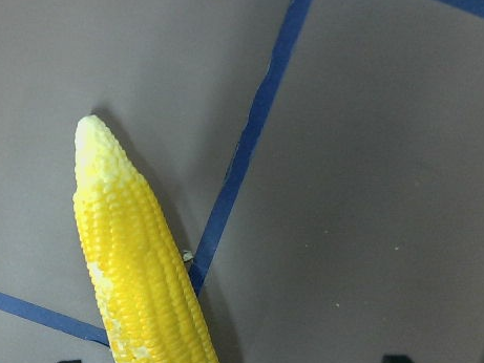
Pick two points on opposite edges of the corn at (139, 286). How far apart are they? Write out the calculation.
Actual span ≈ 4.8 cm
Opposite edges: (96, 300), (186, 271)
Apparent span = √((186 − 96)² + (300 − 271)²) = 95 px
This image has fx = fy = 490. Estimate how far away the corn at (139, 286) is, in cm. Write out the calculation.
Depth = focal length × actual span ÷ apparent span = 490 × 4.8 ÷ 95 = 24.8 cm
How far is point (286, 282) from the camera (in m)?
0.290
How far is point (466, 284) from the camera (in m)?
0.290
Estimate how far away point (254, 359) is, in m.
0.300
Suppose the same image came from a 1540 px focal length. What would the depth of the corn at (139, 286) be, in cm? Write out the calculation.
Depth = focal length × actual span ÷ apparent span = 1540 × 4.8 ÷ 95 = 77.8 cm
